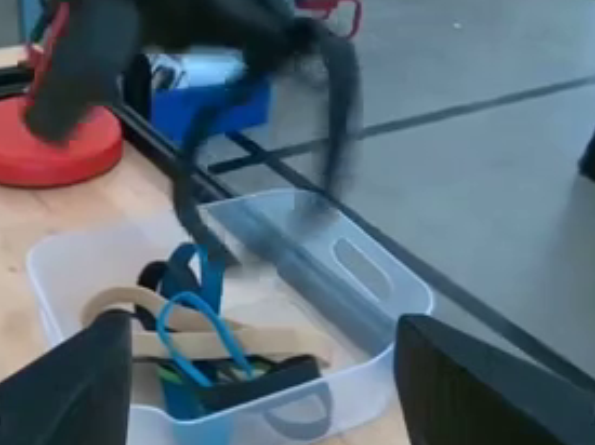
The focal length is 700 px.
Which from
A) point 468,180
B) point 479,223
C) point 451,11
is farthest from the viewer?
point 451,11

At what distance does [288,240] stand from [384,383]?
128mm

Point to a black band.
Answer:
[332, 76]

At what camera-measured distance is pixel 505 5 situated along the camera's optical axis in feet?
14.421

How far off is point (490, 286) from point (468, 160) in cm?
75.2

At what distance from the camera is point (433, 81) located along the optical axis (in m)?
3.222

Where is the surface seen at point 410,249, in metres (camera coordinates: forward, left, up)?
(2.079, -0.313, -0.078)

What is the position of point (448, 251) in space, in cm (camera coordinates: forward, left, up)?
(209.6, -42.4, -8.4)

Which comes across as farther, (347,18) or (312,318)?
(347,18)

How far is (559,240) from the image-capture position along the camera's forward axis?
223.4 cm

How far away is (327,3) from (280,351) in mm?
3146

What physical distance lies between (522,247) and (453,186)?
36.1 cm

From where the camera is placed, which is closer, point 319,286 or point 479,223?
point 319,286

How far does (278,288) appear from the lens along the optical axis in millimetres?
498

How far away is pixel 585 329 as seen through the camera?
1.883m

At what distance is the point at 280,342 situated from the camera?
385mm

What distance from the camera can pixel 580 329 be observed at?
1881mm

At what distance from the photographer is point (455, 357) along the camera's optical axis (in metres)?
0.092
